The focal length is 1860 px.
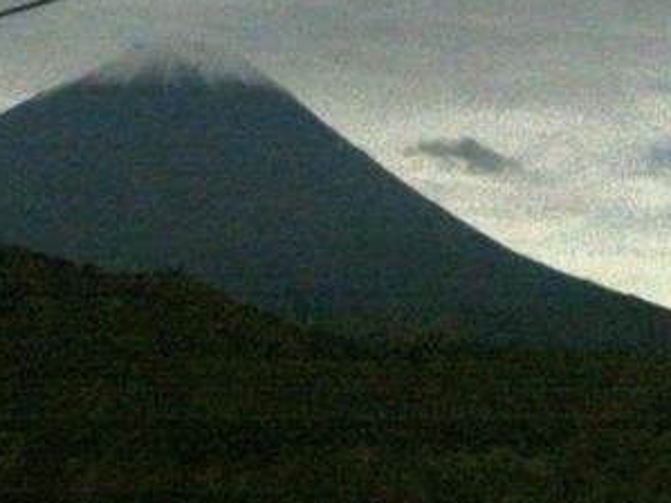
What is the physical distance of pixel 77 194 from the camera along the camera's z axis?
2899 inches

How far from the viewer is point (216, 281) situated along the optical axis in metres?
59.5

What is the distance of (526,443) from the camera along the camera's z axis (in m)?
38.9

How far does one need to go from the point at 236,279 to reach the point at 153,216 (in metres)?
10.9

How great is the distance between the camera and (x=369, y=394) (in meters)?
40.1

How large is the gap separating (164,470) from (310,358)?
4.09 m

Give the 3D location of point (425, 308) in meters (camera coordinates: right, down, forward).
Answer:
(2.58, 1.65, 53.28)

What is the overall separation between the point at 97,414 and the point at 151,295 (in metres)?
3.74

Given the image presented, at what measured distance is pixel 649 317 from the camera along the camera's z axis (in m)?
50.1

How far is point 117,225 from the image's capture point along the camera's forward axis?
72.6 meters

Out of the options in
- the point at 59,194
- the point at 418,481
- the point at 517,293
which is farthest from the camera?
the point at 59,194

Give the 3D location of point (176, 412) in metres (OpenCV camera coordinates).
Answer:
(-3.66, 3.69, 42.74)

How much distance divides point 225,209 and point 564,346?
2895cm

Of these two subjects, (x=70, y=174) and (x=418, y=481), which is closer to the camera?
(x=418, y=481)

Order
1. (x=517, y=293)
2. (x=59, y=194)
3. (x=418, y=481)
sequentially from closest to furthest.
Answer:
1. (x=418, y=481)
2. (x=517, y=293)
3. (x=59, y=194)

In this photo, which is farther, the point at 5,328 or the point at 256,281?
the point at 256,281

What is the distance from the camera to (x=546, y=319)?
2009 inches

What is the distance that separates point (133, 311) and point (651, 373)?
42.2ft

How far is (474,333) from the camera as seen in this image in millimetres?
49712

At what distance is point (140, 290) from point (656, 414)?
13355 mm

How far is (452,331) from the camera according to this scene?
48981 millimetres

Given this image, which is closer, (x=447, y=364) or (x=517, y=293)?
(x=447, y=364)

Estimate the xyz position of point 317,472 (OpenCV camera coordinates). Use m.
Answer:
(-0.39, 4.83, 40.52)
